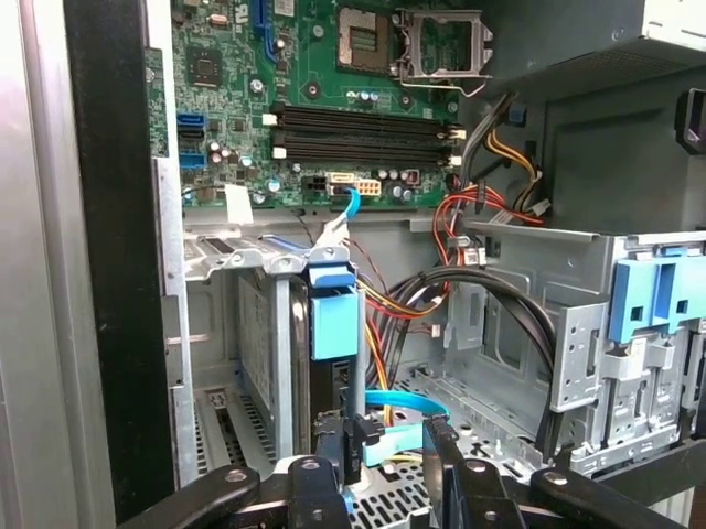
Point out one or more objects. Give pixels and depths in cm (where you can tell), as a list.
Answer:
- disk [321,365]: 18.8 cm
- loose cables [441,291]

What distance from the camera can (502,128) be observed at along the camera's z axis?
0.392 m

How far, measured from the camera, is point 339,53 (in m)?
0.306

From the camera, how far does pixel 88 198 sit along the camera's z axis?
12.5cm

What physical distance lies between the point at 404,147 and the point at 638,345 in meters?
0.208

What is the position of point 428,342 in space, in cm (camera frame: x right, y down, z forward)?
(6.9, 6.6, 39.9)

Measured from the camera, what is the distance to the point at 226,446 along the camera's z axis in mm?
248

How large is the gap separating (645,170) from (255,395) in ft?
1.071

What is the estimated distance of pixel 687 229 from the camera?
305mm

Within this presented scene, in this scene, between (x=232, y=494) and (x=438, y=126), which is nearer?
(x=232, y=494)

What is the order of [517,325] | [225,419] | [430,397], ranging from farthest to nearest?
[430,397] > [517,325] > [225,419]

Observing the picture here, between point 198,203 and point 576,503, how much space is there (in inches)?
10.23

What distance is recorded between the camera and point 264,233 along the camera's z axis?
1.042 ft

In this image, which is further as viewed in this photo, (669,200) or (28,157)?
(669,200)

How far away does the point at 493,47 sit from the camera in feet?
1.074

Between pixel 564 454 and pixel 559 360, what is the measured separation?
5.5cm

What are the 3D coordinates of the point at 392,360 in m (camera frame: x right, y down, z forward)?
(0.033, 0.077, 0.369)

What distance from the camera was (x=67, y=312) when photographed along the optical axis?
0.280 m
